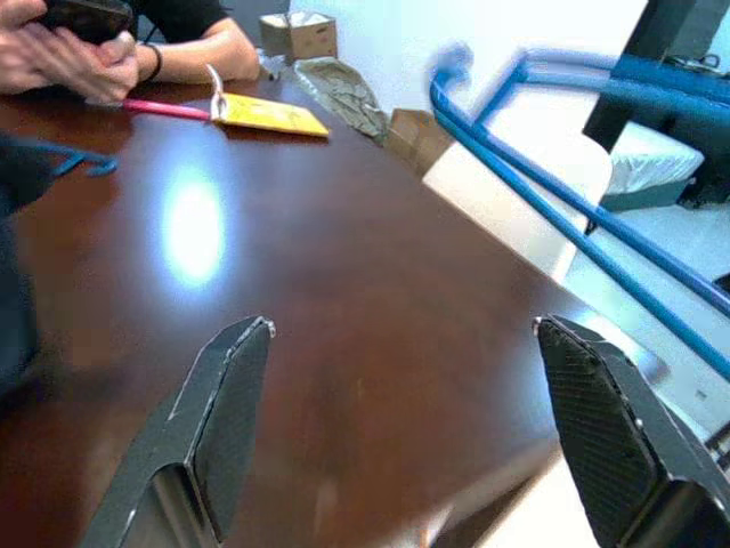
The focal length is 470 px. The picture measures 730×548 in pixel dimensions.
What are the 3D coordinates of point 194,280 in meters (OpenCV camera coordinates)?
(-0.124, 0.006, 0.329)

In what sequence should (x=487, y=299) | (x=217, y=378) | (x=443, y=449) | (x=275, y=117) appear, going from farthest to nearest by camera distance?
(x=275, y=117), (x=487, y=299), (x=443, y=449), (x=217, y=378)

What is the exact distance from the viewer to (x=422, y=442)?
26.0 cm

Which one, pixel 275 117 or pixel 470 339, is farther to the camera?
pixel 275 117

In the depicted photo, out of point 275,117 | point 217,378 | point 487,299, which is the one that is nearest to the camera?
point 217,378

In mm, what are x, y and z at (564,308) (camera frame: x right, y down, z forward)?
(164, 31, 389)

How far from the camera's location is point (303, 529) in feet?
0.68

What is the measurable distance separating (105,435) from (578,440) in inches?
8.43

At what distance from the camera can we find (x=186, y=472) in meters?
0.07

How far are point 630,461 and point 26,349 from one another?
26.9 cm

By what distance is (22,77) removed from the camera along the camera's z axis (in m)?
0.52

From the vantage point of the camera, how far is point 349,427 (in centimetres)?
25.7

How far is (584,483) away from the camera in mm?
85

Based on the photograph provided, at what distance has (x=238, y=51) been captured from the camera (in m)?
0.78

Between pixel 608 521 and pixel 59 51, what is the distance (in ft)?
2.12

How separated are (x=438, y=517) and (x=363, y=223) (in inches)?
11.24

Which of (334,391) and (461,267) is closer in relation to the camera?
(334,391)

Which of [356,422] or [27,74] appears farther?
[27,74]

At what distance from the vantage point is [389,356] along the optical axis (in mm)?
309

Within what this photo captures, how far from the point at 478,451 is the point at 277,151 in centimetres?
41.9

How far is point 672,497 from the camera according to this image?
6.5 cm

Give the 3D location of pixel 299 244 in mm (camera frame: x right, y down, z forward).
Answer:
(-60, -23, 398)

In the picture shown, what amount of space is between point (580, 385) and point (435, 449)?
0.18m
